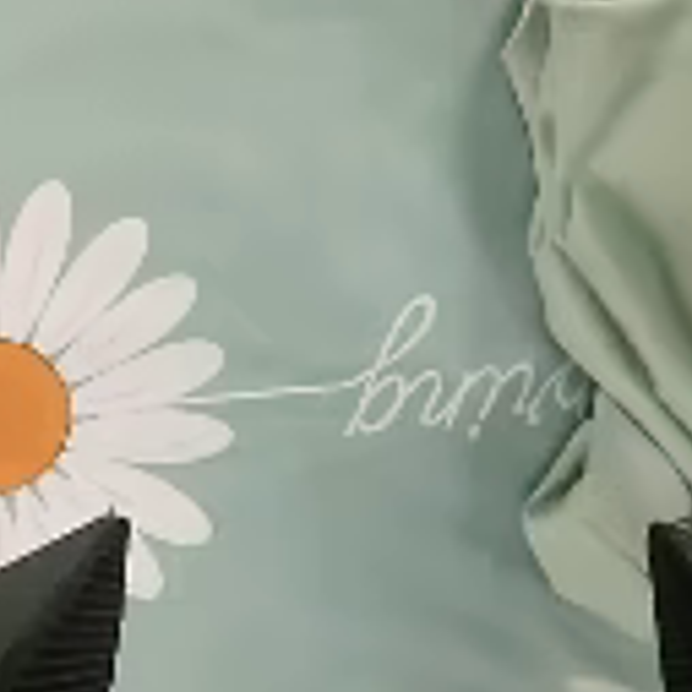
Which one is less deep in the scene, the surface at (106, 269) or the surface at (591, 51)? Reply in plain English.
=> The surface at (106, 269).
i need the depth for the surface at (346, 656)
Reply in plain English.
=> 35.4 centimetres.
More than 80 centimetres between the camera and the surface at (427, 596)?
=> no
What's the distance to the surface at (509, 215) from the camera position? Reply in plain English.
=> Roughly 37.3 centimetres.
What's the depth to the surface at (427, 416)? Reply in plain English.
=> About 36.4 centimetres.
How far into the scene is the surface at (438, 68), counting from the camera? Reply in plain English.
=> It's roughly 36.4 centimetres from the lens.
